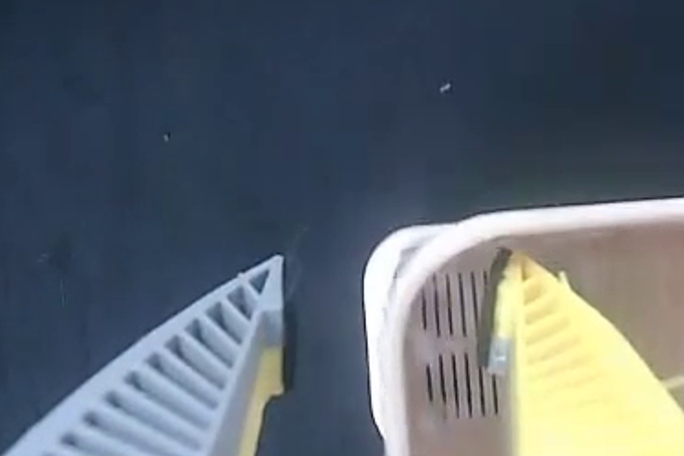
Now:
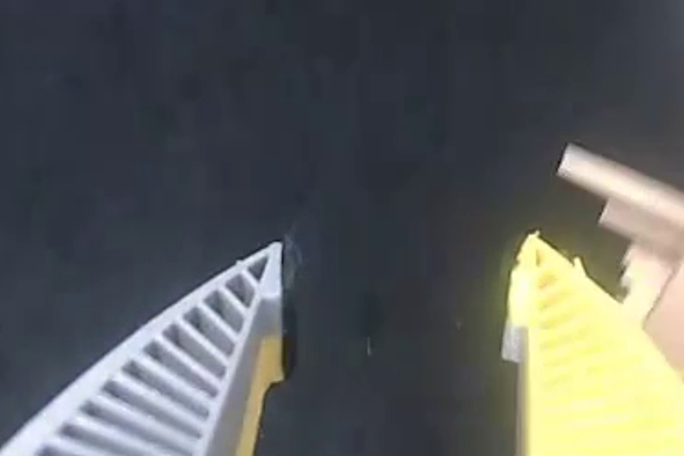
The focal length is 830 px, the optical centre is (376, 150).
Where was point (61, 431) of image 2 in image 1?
on the gripper
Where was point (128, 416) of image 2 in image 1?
on the gripper
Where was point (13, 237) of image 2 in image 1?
out of view
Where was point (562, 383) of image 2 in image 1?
on the gripper
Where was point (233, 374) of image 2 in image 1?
on the gripper
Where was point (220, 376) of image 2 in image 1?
on the gripper
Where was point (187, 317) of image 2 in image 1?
on the gripper
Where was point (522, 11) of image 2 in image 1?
hidden
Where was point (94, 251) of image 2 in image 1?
out of view
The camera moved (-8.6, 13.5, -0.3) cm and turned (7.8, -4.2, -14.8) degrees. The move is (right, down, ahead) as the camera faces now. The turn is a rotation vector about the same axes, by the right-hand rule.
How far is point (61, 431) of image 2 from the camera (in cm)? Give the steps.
Same point in image 1: it moves with the camera, so can't triangulate
Estimated depth ≈ 9.0 cm
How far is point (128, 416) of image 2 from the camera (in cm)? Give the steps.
Same point in image 1: it moves with the camera, so can't triangulate
Estimated depth ≈ 9.2 cm
